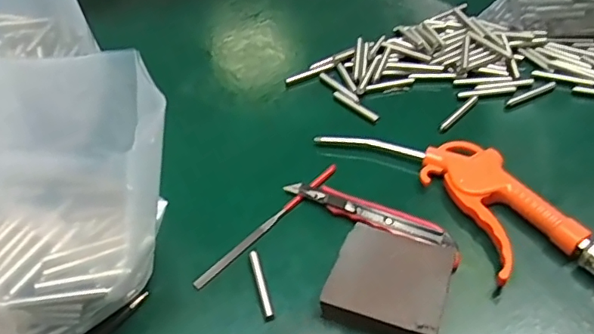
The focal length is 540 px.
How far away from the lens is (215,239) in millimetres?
437

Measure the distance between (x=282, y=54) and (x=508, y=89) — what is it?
0.250 meters

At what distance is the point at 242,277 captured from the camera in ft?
1.358

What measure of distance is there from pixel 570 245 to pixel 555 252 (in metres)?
0.018

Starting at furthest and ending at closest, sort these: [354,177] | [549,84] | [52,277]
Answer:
[549,84], [354,177], [52,277]

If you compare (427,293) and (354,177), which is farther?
(354,177)

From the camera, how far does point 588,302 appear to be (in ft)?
1.268

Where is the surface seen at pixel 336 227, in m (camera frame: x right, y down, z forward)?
(0.032, 0.050, 0.438)

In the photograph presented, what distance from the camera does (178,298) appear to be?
406 millimetres

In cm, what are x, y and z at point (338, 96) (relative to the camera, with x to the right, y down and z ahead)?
(4.3, -7.3, 55.4)

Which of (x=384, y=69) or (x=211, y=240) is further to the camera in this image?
(x=384, y=69)

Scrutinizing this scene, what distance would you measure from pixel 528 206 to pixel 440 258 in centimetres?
9.0

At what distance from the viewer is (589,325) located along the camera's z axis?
1.229 feet

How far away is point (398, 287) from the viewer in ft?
1.225

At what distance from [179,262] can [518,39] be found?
0.421m

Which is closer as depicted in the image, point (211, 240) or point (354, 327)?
point (354, 327)

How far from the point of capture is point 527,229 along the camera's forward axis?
0.427 metres

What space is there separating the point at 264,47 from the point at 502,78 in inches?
10.48

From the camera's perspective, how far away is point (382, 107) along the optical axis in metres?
0.537

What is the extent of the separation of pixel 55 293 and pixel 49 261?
2.1 cm

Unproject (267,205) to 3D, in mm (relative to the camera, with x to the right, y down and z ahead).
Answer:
(-25, 33, 460)

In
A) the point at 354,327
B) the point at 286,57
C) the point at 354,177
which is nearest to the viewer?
the point at 354,327

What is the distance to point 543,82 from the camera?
55.0cm
